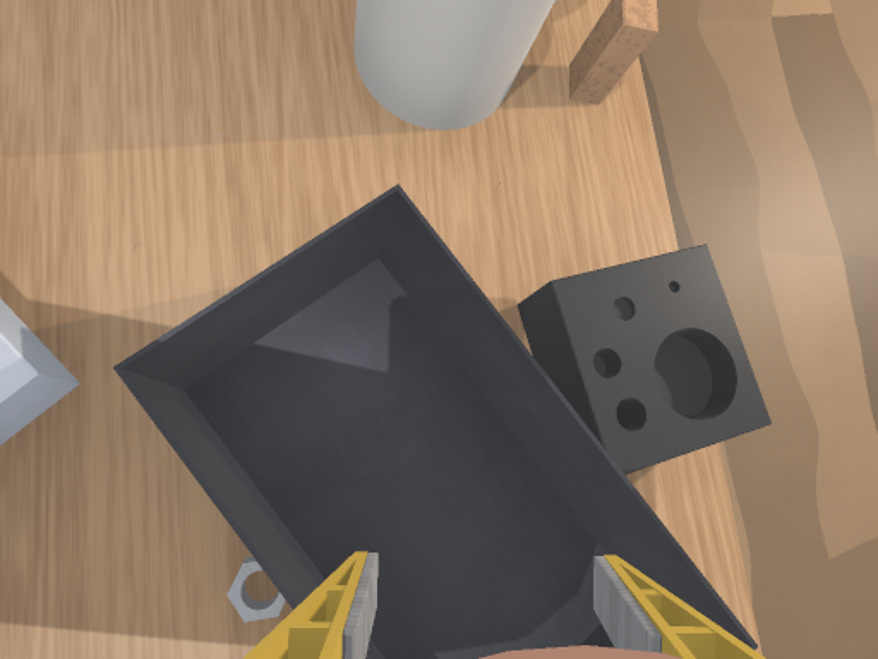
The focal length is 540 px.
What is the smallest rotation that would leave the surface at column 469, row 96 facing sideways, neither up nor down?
0 degrees
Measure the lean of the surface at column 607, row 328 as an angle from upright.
90 degrees
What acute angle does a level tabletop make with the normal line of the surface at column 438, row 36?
0 degrees
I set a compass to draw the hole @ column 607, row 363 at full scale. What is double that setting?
11 millimeters
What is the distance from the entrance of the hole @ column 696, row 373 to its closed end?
14 millimeters
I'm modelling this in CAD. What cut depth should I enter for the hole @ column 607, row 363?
12 millimeters
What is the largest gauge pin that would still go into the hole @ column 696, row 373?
36 millimeters
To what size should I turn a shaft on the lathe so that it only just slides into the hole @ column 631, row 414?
12 millimeters
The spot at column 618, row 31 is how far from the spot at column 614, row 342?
129 millimeters
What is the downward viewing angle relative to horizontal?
74 degrees
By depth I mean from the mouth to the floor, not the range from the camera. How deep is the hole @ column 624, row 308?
3 millimeters
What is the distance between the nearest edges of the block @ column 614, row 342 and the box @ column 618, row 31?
88 millimeters
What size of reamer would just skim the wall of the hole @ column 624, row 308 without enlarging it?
9 millimeters
